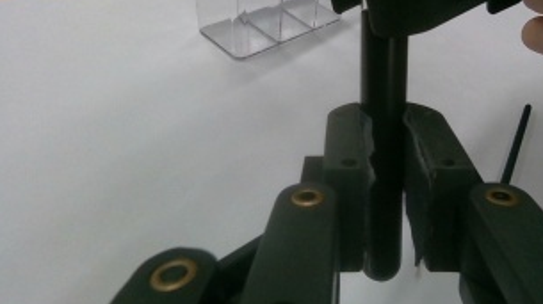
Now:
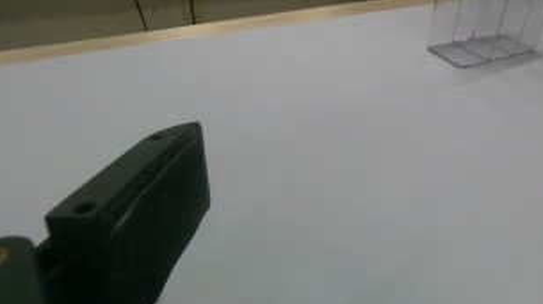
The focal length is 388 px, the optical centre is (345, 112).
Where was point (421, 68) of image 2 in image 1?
[183, 67]
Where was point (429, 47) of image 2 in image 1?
[202, 28]
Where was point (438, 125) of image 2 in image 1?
[183, 174]
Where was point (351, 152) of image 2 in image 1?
[14, 266]
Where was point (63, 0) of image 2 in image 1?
out of view
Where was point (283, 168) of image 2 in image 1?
out of view
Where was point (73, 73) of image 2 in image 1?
out of view
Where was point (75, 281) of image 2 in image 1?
on the gripper
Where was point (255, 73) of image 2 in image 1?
out of view
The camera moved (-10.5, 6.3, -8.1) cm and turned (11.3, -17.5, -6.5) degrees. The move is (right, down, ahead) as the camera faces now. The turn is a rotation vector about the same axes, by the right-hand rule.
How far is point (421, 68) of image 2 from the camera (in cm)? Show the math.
In image 1: (183, 67)
Lens distortion: small
Corrected for the turn = (183, 67) rotated by (-11.3, 17.5, 6.5) degrees = (312, 134)
Shift in x = 312 - 421 = -109 px
Pixels from centre = 312 - 345 = -33 px
Depth = (focal length · move right - pixels from centre · move ahead) / shift = (388 · (-10.5) - (-33) · (-8.1)) / (-109) = (-4074 - 267.3) / (-109) = -4341.3 / (-109) = 39.8 cm
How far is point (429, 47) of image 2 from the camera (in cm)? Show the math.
In image 1: (202, 28)
Lens distortion: small
Corrected for the turn = (202, 28) rotated by (-11.3, 17.5, 6.5) degrees = (334, 101)
Shift in x = 334 - 429 = -95 px
Pixels from centre = 334 - 345 = -11 px
Depth = (focal length · move right - pixels from centre · move ahead) / shift = (388 · (-10.5) - (-11) · (-8.1)) / (-95) = (-4074 - 89.1) / (-95) = -4163.1 / (-95) = 43.8 cm
